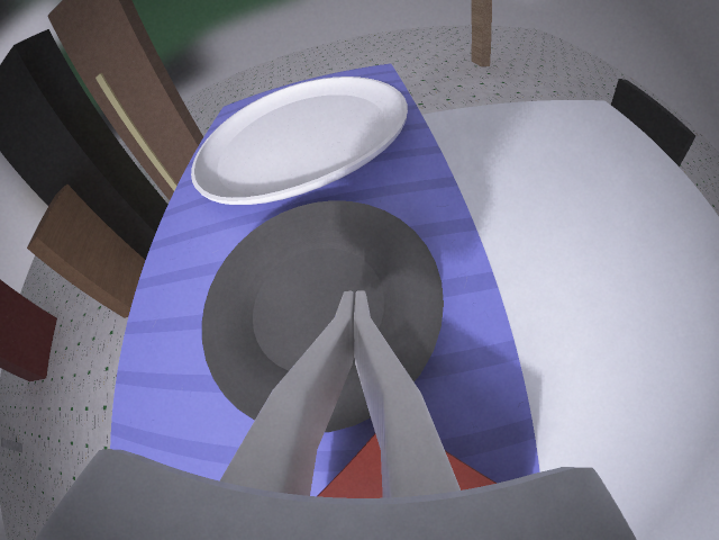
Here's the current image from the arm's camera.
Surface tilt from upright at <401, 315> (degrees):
67°
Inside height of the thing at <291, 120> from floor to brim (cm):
1.8 cm
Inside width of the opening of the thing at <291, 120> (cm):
24.7 cm
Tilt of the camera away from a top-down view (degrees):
33°
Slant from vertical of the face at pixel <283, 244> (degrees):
66°
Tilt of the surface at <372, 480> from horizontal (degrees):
0°
